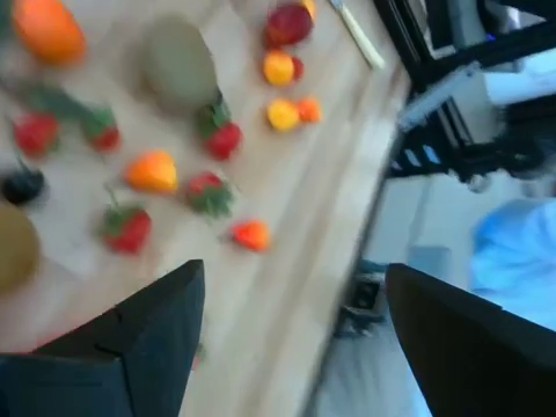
**Question:** Right or left? Which way must the orange fruit at pixel (49, 33) be moved for it to appear horizontally centred in the photo?
a: right
b: left
**Answer:** a

**Question:** Horizontal centring check: should the green fruit at pixel (178, 68) move left or right, with the camera held still?
a: left
b: right
**Answer:** b

**Question:** If the gripper were moved 70 mm forward, would its fingertips pass beyond the orange fruit at pixel (49, 33)?
a: Yes
b: No
**Answer:** b

